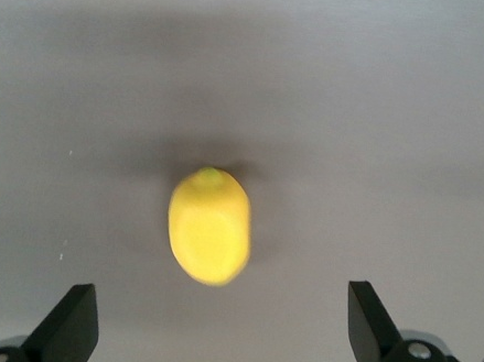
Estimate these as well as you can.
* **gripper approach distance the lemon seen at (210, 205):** 0.127 metres
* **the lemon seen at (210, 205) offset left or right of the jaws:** 0.016 metres left
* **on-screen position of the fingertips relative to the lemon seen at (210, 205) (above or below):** below
